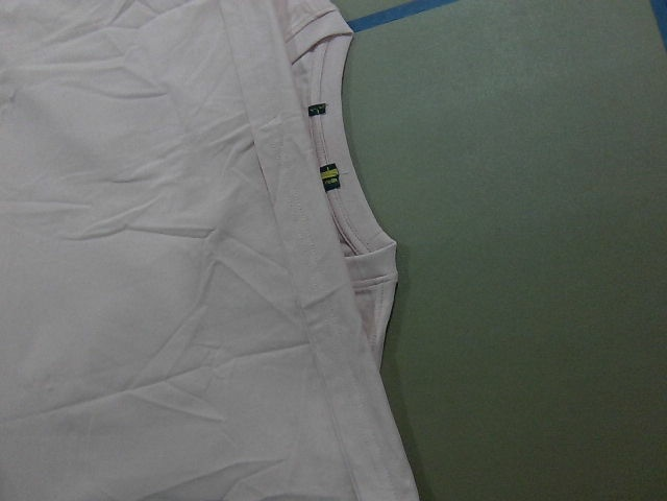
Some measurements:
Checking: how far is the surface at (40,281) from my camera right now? 14.7 inches
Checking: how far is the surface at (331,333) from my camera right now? 12.2 inches
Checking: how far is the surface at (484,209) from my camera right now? 11.8 inches
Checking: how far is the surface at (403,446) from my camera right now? 11.5 inches
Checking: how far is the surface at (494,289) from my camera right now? 11.4 inches
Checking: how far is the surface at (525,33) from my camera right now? 12.1 inches
